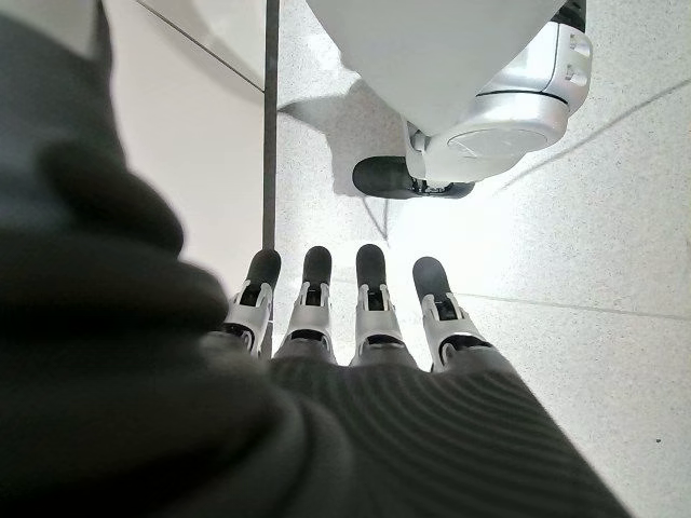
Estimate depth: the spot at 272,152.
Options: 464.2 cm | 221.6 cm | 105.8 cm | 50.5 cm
50.5 cm
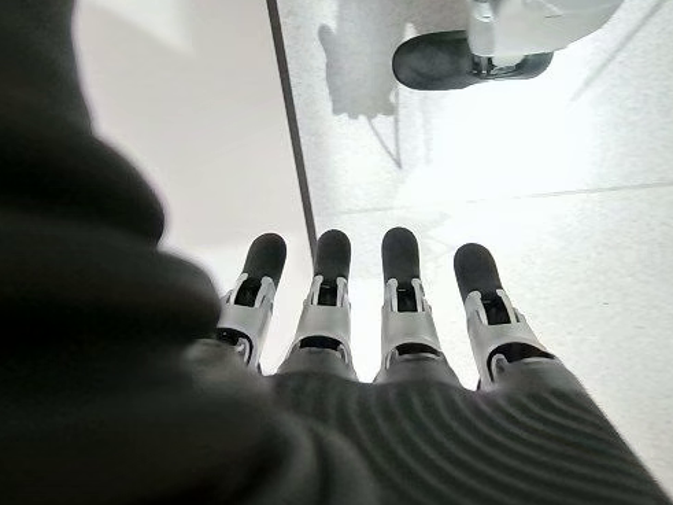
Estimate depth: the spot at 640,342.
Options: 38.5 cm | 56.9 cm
56.9 cm
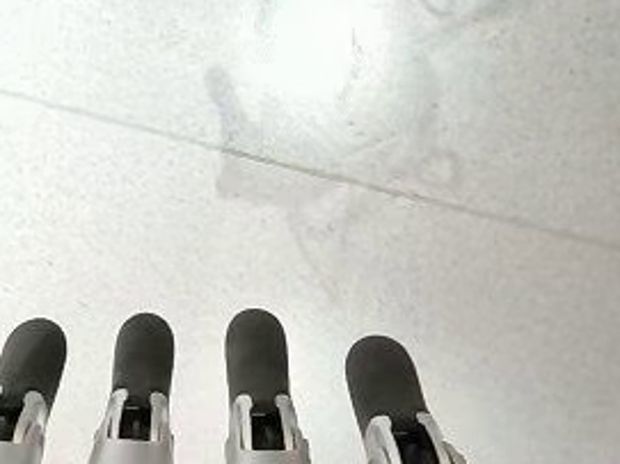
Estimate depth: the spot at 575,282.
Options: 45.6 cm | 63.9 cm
63.9 cm
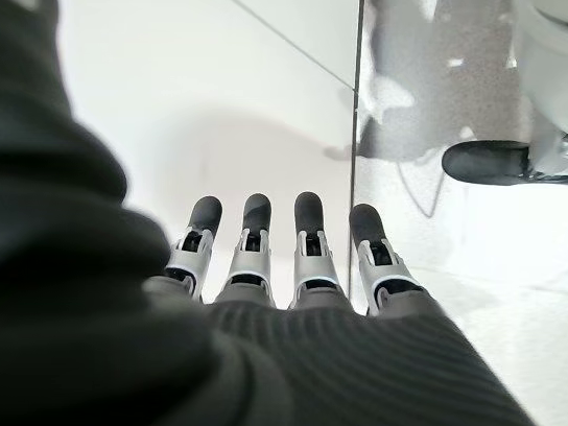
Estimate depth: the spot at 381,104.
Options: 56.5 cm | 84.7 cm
56.5 cm
